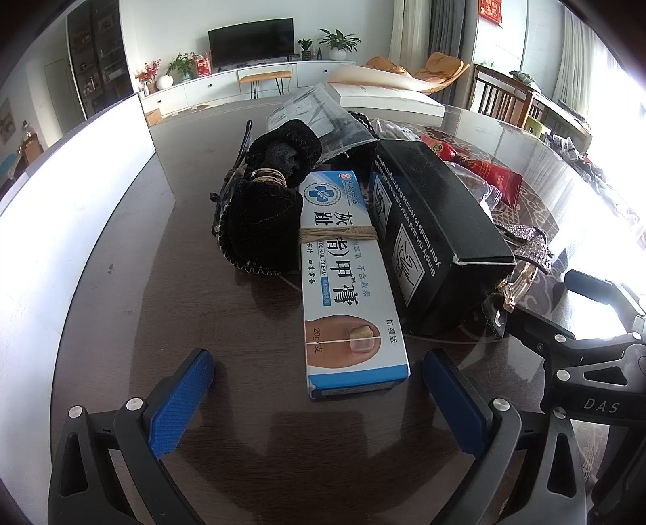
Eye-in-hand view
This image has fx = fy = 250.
depth to point [339, 256]:
12.9 cm
viewer distance to point [442, 275]:
8.9 cm
depth of point [300, 153]:
17.1 cm
point [387, 469] z distance from camera:
8.5 cm
closest to lens, point [361, 483] or point [513, 332]:
point [361, 483]
point [509, 165] distance to camera:
27.3 cm
dist point [513, 332] to point [442, 275]:
7.2 cm
3D distance between point [361, 483] and point [387, 469]:
1.3 cm
